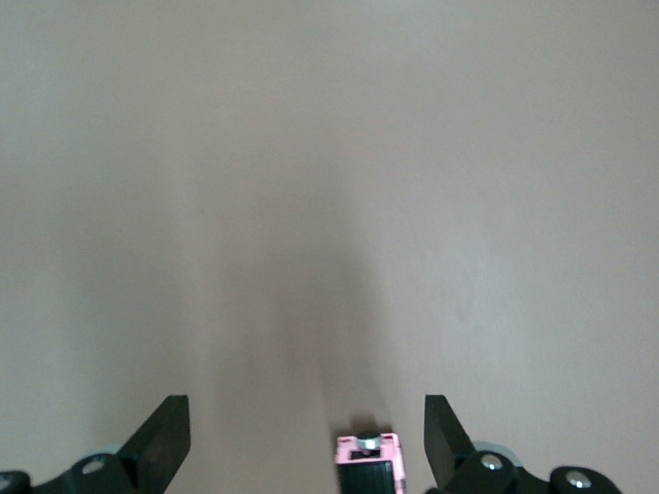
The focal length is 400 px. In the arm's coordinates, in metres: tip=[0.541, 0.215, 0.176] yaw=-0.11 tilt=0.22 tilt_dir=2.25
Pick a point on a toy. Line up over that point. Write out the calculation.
Toy: at (369, 466)
Spot straight below the gripper: (354, 337)
Offset right in the picture ≈ 0.012 m
Offset up in the picture ≈ -0.094 m
Picture right, in the arm's axes = (cos(yaw), sin(yaw)) = (cos(-0.11), sin(-0.11)) = (0.994, -0.110)
Picture up, in the arm's axes = (-sin(yaw), cos(yaw)) = (0.110, 0.994)
Move = offset right × picture right + offset up × picture up = 0.012 × (0.994, -0.110) + (-0.094) × (0.110, 0.994) = (0.002, -0.095) m
Goal = tip + move = (0.541, 0.215) + (0.002, -0.095) = (0.543, 0.120) m
Distance to move = √(0.002² + (-0.095)²) = 0.095 m
Lined up before moving (within 0.02 m)? 0.095 ≥ 0.02, so no
